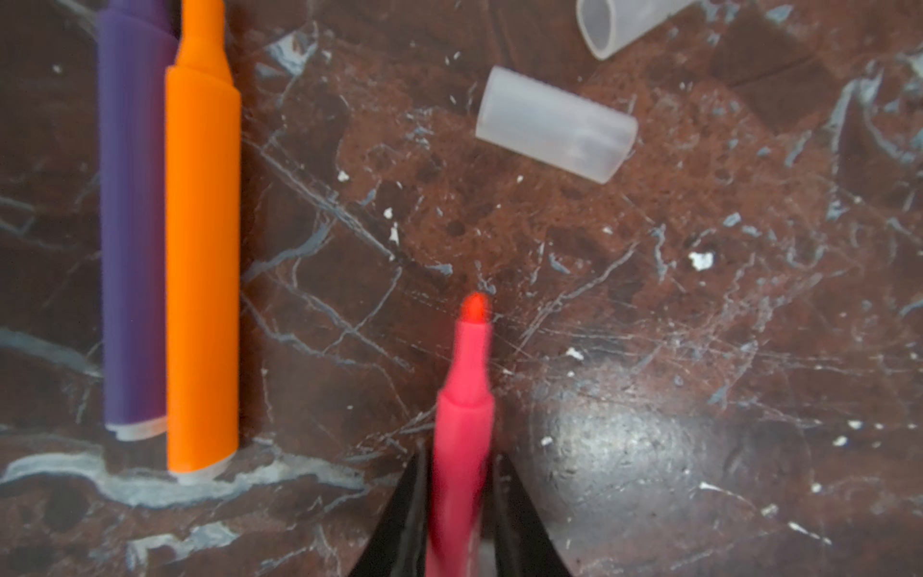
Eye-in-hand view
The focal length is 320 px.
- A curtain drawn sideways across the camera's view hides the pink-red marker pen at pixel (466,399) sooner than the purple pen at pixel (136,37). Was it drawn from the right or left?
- right
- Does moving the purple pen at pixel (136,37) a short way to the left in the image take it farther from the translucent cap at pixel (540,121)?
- yes
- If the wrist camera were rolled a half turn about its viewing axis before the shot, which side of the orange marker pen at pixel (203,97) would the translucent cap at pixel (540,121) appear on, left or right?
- left
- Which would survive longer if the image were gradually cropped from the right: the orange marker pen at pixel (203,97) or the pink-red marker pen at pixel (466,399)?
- the orange marker pen
